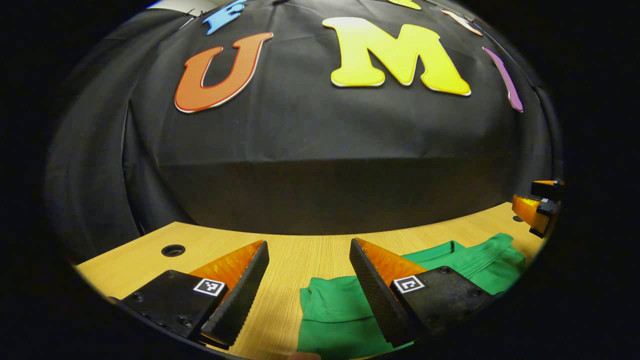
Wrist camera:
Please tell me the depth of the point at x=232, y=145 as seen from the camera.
Somewhere near 28.7 cm.

